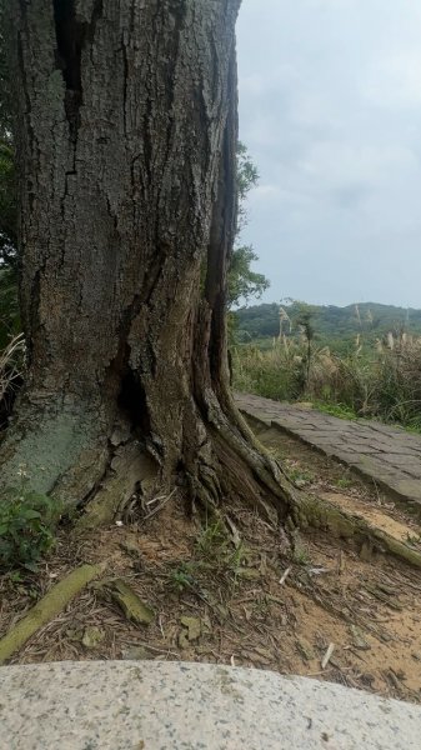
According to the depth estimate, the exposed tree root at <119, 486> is 235 cm from the camera.
